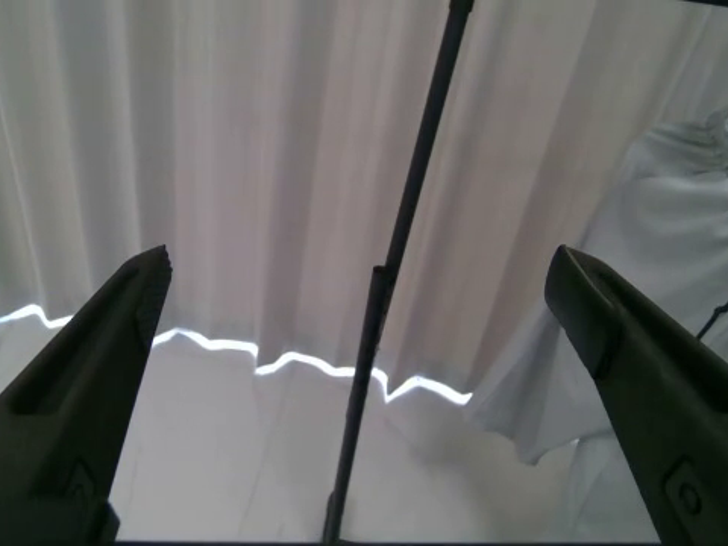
- the spot at x=153, y=56 camera distance: 1.1 m
- lens-to-spot at x=692, y=93 distance: 1.1 m
- d(the spot at x=12, y=332, the spot at x=721, y=243): 1.7 m
- the spot at x=721, y=243 z distance from camera: 0.6 m
